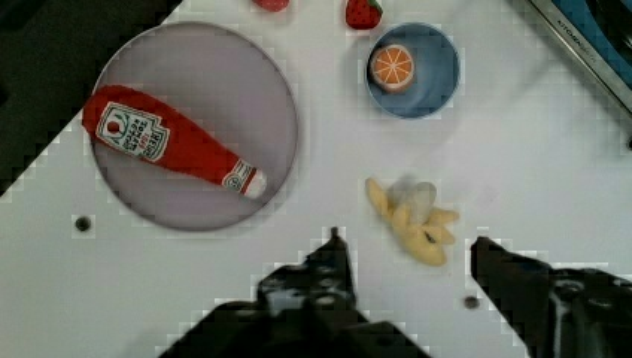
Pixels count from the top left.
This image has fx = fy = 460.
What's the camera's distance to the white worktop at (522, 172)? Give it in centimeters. 56.7 cm
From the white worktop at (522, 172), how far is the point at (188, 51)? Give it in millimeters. 436 mm
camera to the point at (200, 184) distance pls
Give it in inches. 22.3 in
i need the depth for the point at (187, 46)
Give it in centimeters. 56.6 cm
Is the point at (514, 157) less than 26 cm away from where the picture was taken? no
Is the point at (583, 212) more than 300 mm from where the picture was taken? yes
